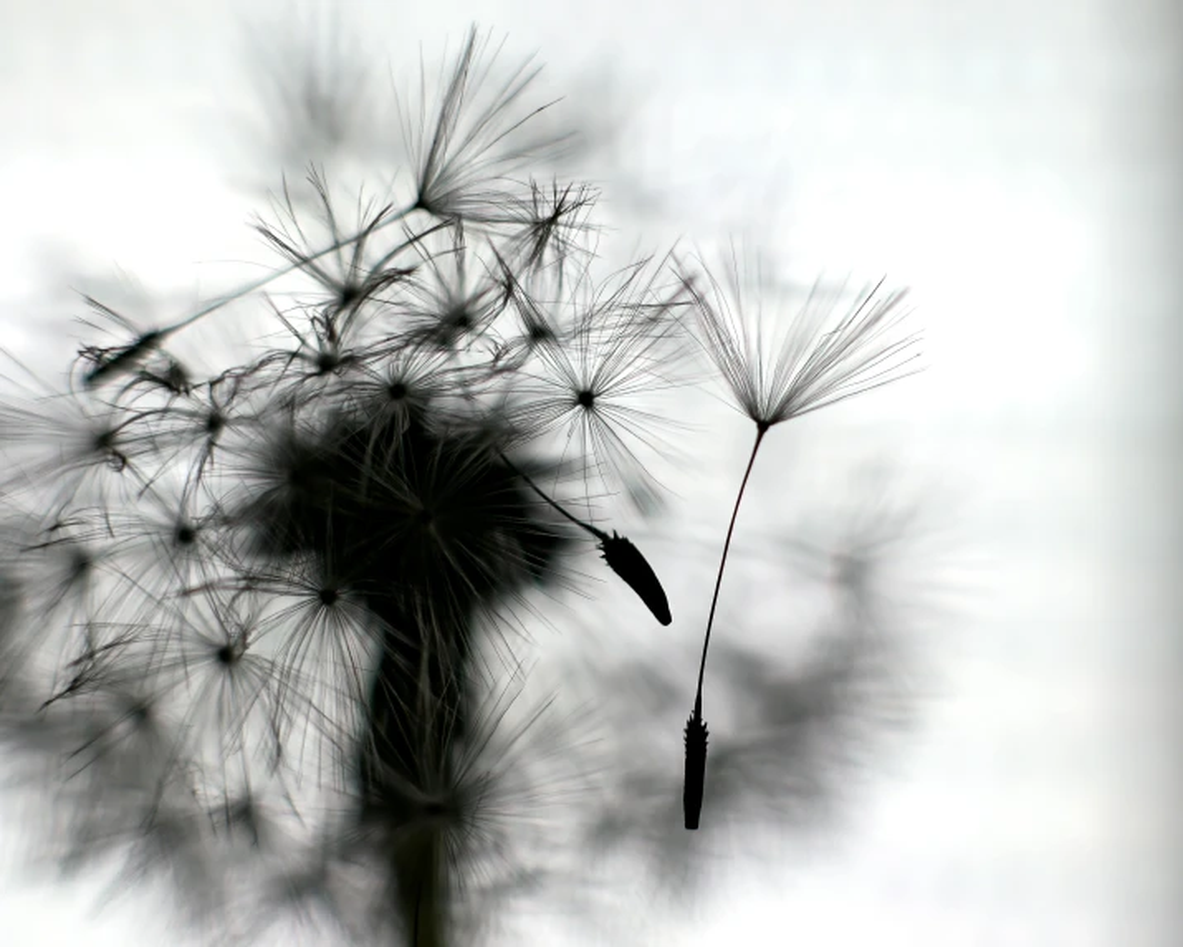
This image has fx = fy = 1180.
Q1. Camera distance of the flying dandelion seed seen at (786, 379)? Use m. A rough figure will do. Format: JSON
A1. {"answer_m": 0.04}

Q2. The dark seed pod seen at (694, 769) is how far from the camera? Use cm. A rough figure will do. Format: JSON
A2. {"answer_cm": 4}

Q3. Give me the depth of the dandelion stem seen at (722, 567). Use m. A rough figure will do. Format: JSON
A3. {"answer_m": 0.03}

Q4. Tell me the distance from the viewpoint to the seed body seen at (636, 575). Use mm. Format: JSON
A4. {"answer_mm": 34}

